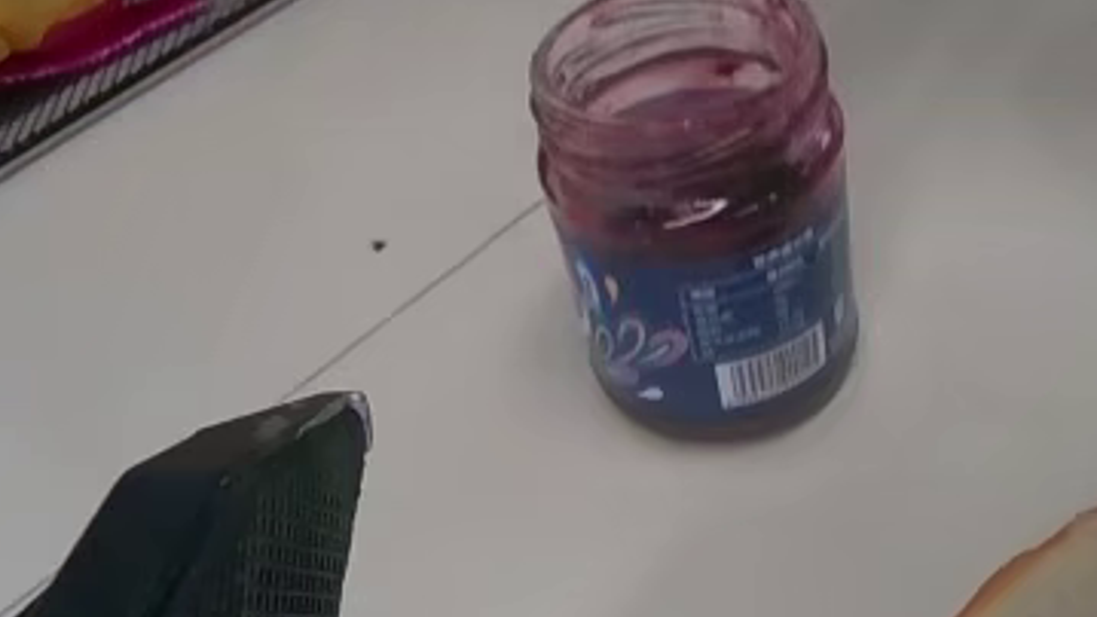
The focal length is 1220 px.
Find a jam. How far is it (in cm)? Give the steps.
Pixel: (762, 340)
Edge pixels: (553, 222), (845, 193)
Apparent size = √((845 − 553)² + (222 − 193)²) = 293 px
Real size ≈ 5.5 cm
Distance = focal length × real size ÷ apparent size = 1220 × 5.5 ÷ 293 = 22.9 cm
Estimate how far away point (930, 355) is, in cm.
26.5
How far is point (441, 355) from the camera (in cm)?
28.9
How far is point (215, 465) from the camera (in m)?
0.076
